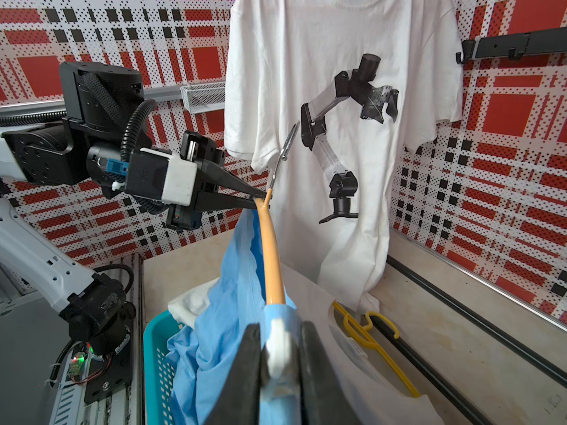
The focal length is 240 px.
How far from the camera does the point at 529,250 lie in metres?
0.520

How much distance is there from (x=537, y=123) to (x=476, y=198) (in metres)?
0.179

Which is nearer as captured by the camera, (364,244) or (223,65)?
(364,244)

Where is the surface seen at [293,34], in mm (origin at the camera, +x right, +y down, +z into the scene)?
(16, -267, 380)

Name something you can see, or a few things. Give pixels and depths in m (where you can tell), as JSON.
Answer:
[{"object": "white clothespin", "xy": [277, 350], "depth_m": 0.079}, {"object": "yellow hanger", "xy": [372, 341]}]

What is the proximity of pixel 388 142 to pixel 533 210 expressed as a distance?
0.323m

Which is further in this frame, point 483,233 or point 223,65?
point 223,65

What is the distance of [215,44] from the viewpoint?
0.643 metres

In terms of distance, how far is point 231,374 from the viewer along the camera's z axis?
7.0cm

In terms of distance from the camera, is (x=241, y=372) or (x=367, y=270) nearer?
(x=241, y=372)

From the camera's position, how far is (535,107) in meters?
0.437

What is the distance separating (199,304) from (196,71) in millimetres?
568

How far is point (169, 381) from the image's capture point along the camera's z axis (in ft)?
1.180

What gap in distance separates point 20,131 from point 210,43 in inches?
20.72

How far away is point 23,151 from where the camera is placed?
0.257m

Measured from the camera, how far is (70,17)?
0.492 metres

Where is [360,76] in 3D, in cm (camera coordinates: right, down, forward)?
(14.4, -23.7, 44.4)

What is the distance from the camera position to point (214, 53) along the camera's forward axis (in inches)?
25.59
